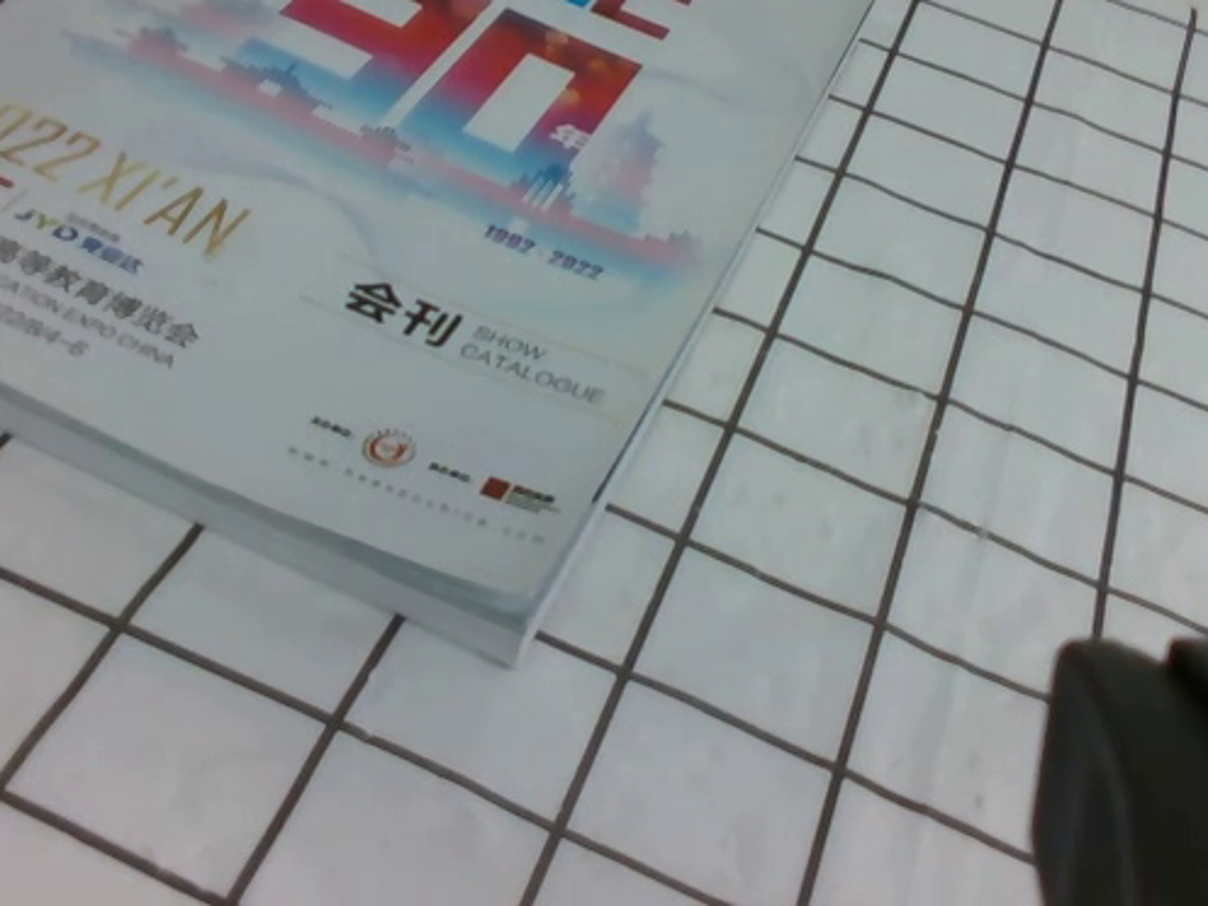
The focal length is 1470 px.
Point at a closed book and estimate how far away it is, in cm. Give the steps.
Location: (354, 152)
Edges: (3, 5), (698, 331)
Span in pixels = √((698 - 3)² + (331 - 5)²) = 768 px
Physical span ≈ 20.7 cm
Depth = focal length · physical span / span in pixels = 1470 · 20.7 / 768 = 39.6 cm
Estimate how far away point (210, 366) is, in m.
0.330
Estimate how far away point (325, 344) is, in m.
0.341
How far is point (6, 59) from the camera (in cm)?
38.7
